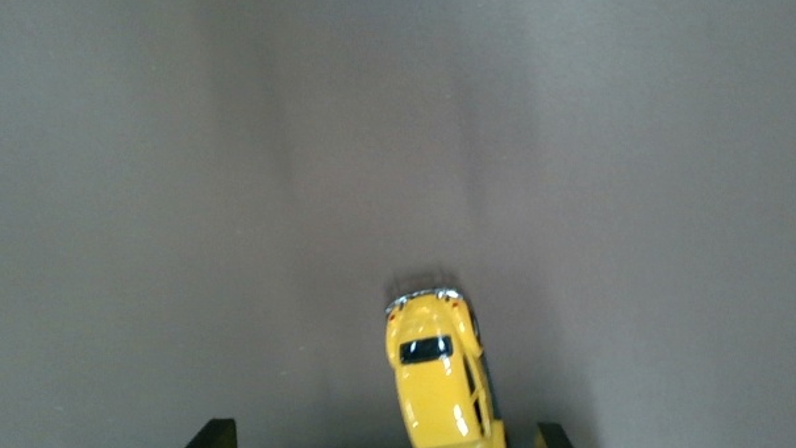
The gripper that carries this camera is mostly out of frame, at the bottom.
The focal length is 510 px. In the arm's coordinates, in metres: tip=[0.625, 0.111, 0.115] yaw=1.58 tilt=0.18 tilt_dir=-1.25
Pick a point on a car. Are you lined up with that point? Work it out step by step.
Car: pixel (434, 344)
Going straight down, the gripper lands at: (428, 347)
Offset right in the picture ≈ 0.003 m
Offset up in the picture ≈ 0.001 m
Picture right, in the arm's axes = (cos(yaw), sin(yaw)) = (cos(1.58), sin(1.58)) = (-0.009, 1.000)
Picture up, in the arm's axes = (-sin(yaw), cos(yaw)) = (-1.000, -0.009)
Move = offset right * picture right + offset up * picture up = 0.003 * (-0.009, 1.000) + 0.001 * (-1.000, -0.009) = (-0.001, 0.003) m
Goal = tip + move = (0.625, 0.111) + (-0.001, 0.003) = (0.624, 0.114) m
Distance to move = sqrt((-0.001)^2 + 0.003^2) = 0.003 m
Lined up (within 0.02 m)? 0.003 < 0.02, so yes
